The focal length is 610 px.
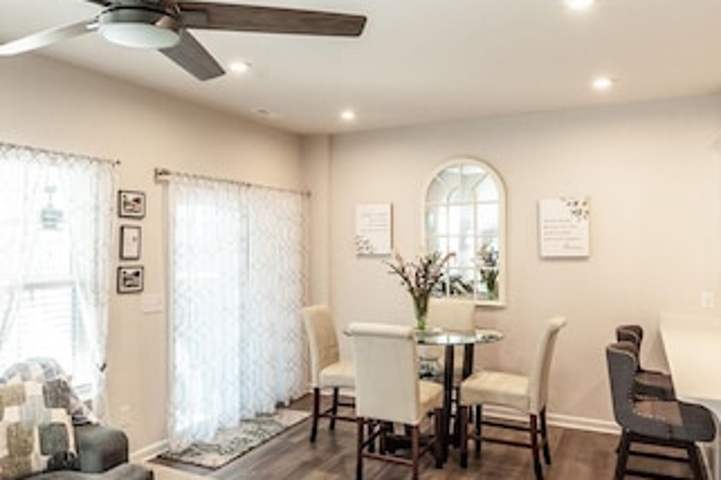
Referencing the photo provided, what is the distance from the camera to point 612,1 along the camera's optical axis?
312 centimetres

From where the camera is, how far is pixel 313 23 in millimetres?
1908

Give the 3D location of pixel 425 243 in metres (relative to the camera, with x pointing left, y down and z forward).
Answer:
(-0.59, 0.04, 6.05)

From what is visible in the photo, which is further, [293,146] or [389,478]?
[293,146]

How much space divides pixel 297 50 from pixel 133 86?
140 cm

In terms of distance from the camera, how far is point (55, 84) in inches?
144

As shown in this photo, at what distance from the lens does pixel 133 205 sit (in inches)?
167

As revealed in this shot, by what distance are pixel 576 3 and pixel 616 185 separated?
2.59m

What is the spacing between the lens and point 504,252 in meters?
5.70

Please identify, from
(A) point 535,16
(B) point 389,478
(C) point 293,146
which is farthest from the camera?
(C) point 293,146

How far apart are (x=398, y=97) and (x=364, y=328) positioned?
2061 millimetres

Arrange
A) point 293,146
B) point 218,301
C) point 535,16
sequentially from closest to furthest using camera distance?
point 535,16 → point 218,301 → point 293,146

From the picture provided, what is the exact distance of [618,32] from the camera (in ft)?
11.7

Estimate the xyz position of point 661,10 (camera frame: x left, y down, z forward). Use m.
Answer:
(-1.47, -1.15, 3.27)

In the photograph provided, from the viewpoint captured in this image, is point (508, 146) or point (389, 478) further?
point (508, 146)

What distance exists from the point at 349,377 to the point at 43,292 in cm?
230

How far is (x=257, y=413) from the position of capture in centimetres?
542

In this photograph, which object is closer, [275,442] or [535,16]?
[535,16]

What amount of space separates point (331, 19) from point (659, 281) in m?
4.26

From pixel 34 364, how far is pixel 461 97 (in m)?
3.68

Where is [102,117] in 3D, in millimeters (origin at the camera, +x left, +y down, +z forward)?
(1781, -837, 3999)

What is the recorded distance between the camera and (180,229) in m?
4.66

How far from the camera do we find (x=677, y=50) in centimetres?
393
